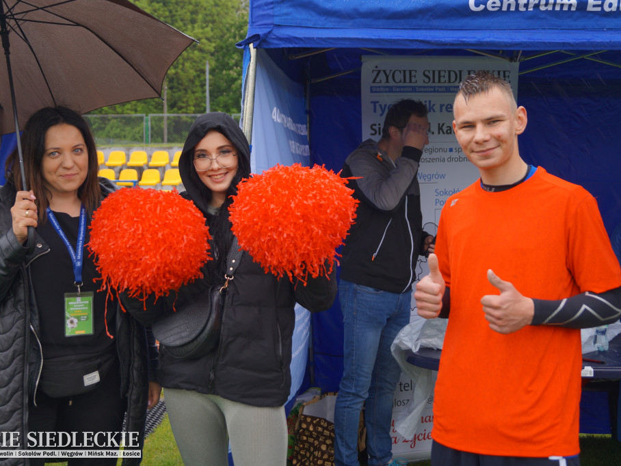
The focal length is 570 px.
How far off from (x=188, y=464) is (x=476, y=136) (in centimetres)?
157

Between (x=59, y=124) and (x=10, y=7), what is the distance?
0.51 meters

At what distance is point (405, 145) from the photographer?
11.7ft

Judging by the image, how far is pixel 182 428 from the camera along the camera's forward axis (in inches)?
83.2

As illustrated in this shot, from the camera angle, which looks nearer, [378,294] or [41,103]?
[41,103]

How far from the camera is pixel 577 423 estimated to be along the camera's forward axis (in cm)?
175

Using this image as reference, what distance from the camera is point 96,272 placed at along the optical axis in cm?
227

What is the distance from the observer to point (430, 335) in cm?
346

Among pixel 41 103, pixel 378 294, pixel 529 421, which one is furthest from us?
pixel 378 294

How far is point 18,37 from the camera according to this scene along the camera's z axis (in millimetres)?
2553

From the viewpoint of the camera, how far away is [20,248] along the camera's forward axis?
6.70 feet

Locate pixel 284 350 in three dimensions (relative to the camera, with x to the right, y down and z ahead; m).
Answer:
(-0.10, 0.43, 2.07)

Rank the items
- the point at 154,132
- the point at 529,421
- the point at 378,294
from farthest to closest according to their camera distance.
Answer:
1. the point at 154,132
2. the point at 378,294
3. the point at 529,421

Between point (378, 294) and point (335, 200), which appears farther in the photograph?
point (378, 294)

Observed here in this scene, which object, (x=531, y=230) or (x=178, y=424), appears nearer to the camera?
(x=531, y=230)

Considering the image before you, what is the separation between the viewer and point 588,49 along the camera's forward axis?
3019 millimetres

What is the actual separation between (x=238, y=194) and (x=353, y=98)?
2843mm

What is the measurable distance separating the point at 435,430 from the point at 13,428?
5.10 ft

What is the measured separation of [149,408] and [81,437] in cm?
29

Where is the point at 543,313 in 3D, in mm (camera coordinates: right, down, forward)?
(664, 230, 1630)

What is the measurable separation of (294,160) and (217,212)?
1679mm

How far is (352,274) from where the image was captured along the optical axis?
11.6 ft

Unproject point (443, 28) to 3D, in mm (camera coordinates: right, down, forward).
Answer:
(706, -1086, 3031)
